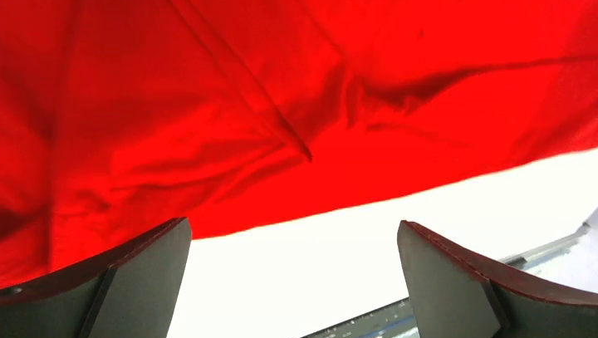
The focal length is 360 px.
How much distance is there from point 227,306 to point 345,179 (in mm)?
157

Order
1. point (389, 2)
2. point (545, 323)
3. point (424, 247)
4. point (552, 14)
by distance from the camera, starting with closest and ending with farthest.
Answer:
point (545, 323)
point (424, 247)
point (389, 2)
point (552, 14)

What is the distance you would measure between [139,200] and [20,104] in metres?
0.074

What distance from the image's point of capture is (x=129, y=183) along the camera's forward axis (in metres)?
0.194

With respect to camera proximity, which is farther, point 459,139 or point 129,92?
point 459,139

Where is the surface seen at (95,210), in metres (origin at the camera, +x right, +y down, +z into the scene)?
(-0.112, 0.023, 0.195)

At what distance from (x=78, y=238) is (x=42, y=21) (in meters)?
0.117

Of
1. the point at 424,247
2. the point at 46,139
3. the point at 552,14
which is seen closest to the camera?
the point at 424,247

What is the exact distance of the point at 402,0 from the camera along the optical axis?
204mm

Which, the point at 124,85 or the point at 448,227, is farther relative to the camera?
the point at 448,227

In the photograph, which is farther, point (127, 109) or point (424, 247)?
point (127, 109)

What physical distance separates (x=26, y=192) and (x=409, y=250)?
18.0 centimetres

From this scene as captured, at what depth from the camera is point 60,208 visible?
7.30 inches

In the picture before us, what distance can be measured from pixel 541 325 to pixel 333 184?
0.214m

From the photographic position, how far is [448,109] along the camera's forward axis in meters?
0.280

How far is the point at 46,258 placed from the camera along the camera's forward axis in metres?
0.197

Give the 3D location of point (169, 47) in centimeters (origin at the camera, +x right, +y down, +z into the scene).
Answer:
(-5.9, -5.5, 16.4)

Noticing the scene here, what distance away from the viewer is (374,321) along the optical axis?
1.646ft

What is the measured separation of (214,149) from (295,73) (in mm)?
63

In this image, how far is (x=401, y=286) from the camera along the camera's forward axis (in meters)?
0.463

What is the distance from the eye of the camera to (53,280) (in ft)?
0.258

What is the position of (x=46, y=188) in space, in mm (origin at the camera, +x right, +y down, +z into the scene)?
(-126, 10, 177)

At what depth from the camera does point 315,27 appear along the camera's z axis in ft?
0.624
